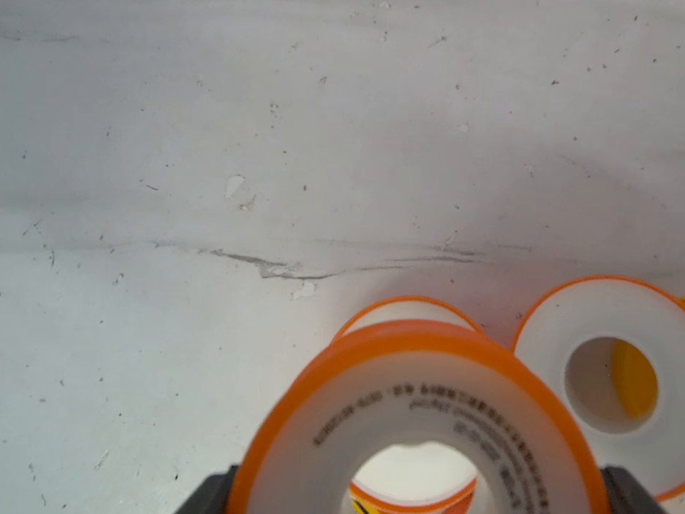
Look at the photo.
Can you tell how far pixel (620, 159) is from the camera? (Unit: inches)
7.9 in

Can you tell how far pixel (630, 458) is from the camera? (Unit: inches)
6.1 in

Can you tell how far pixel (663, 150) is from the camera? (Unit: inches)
7.8 in

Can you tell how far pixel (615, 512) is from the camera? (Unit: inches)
3.2 in

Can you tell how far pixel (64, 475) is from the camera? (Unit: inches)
8.8 in

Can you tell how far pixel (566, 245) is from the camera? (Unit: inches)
7.9 in

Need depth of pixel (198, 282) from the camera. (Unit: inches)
8.9 in

